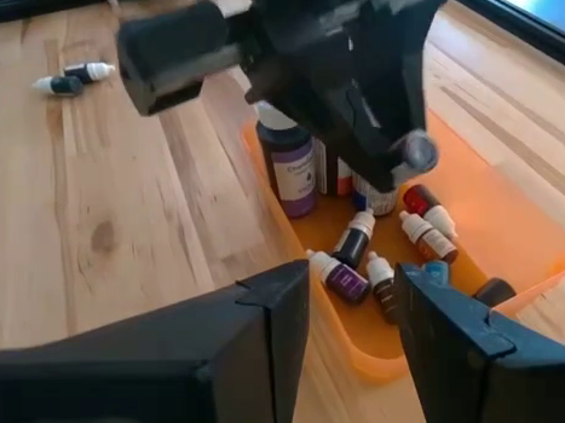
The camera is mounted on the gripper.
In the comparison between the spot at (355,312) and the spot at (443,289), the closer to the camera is the spot at (443,289).
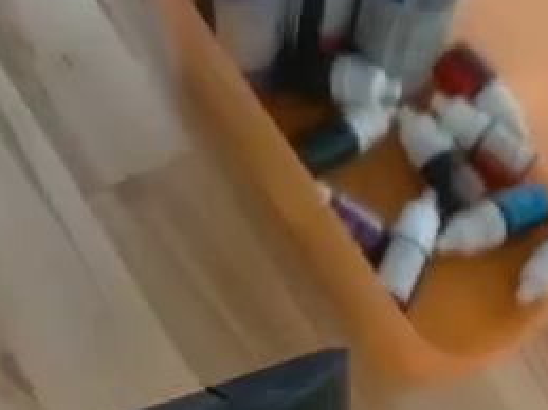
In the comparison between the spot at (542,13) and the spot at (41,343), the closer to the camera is the spot at (41,343).
